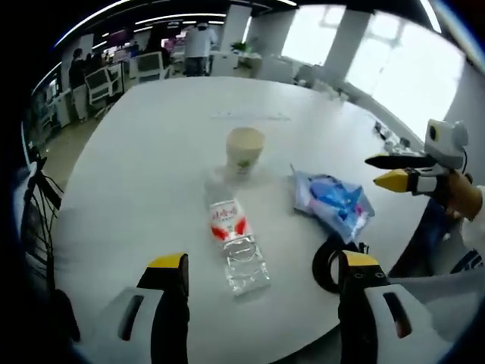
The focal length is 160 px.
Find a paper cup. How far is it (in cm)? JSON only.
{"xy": [243, 161], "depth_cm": 27.2}
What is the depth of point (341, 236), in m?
0.232
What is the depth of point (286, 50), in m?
3.187
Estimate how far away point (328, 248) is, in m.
0.243
